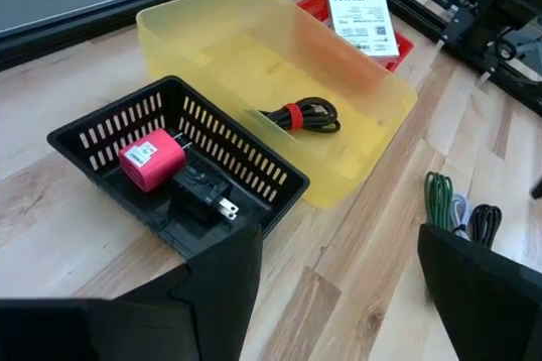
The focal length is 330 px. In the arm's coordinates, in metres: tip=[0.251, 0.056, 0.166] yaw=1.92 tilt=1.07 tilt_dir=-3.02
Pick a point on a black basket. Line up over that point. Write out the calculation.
Black basket: at (109, 129)
Going straight down, the gripper lands at: (237, 347)
Offset right in the picture ≈ -0.128 m
Offset up in the picture ≈ 0.136 m
Picture right, in the arm's axes = (cos(yaw), sin(yaw)) = (cos(1.92), sin(1.92)) = (-0.342, 0.940)
Picture up, in the arm's axes = (-sin(yaw), cos(yaw)) = (-0.940, -0.342)
Move = offset right * picture right + offset up * picture up = -0.128 * (-0.342, 0.940) + 0.136 * (-0.940, -0.342) = (-0.084, -0.167) m
New position = tip + move = (0.251, 0.056) + (-0.084, -0.167) = (0.167, -0.111) m
Distance to move = sqrt((-0.084)^2 + (-0.167)^2) = 0.187 m
Lined up already (within 0.02 m)? 0.187 >= 0.02, so no
